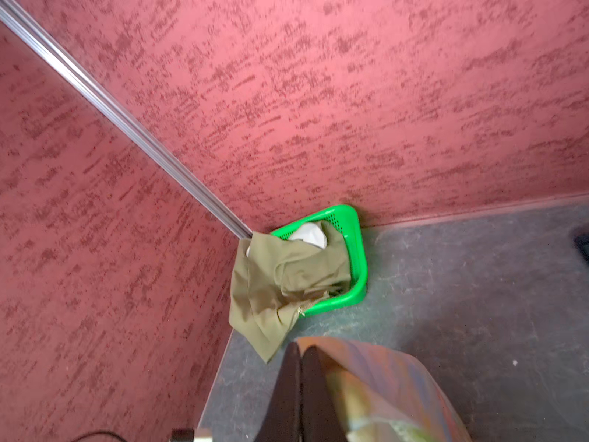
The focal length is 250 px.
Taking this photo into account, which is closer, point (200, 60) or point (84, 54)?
point (200, 60)

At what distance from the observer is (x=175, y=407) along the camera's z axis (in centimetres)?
65.7

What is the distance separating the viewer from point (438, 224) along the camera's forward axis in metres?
0.60

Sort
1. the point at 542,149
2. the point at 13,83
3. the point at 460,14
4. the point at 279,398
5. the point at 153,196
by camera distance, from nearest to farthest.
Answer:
1. the point at 279,398
2. the point at 460,14
3. the point at 542,149
4. the point at 13,83
5. the point at 153,196

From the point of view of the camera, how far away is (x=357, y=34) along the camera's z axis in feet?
1.22

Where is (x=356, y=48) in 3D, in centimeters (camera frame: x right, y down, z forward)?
(9.9, -25.5, 38.7)

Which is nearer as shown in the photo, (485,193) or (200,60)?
(200,60)

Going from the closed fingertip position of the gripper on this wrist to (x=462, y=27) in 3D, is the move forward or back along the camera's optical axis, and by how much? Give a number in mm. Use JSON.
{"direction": "forward", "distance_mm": 240}

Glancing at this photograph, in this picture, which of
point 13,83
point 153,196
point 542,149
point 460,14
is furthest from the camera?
point 153,196

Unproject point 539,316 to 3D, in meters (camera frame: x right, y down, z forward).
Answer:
(0.404, 0.148, 0.411)

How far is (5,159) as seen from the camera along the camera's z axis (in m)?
0.47

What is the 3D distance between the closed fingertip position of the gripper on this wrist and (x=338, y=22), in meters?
0.43

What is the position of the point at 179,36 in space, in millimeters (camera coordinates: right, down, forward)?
(-207, -311, 442)

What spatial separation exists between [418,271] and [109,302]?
0.70 metres

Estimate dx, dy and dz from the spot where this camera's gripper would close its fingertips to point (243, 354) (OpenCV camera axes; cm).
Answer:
(-14.2, 29.6, 60.3)

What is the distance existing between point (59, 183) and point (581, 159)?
39.90 inches

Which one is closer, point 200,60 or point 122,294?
point 200,60

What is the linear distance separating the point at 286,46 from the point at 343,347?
0.45 metres

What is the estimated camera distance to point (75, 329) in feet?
1.72

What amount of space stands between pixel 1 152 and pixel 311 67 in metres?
0.60

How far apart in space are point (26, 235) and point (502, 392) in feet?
2.86

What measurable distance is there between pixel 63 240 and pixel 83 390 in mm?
292

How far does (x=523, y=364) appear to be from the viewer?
15.37 inches

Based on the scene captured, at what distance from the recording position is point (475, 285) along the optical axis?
487mm

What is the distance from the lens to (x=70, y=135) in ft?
1.82

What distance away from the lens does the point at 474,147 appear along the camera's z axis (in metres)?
0.47

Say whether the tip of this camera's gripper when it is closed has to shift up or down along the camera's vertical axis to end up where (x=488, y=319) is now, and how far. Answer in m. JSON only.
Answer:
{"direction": "down", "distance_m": 0.117}
